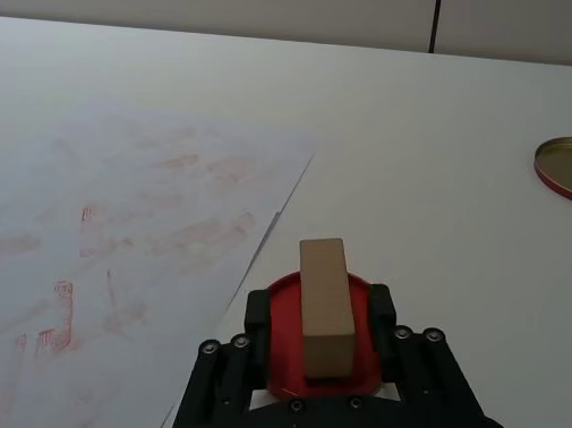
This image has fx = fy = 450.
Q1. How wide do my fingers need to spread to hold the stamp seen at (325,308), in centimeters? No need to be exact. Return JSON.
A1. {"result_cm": 2}

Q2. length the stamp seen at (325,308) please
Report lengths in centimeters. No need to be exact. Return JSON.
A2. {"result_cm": 5}

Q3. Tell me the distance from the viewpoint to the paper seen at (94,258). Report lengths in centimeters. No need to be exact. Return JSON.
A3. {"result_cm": 24}

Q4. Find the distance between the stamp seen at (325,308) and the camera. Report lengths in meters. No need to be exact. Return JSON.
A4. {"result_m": 0.16}

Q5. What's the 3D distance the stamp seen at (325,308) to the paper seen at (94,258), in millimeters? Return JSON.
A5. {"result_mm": 147}

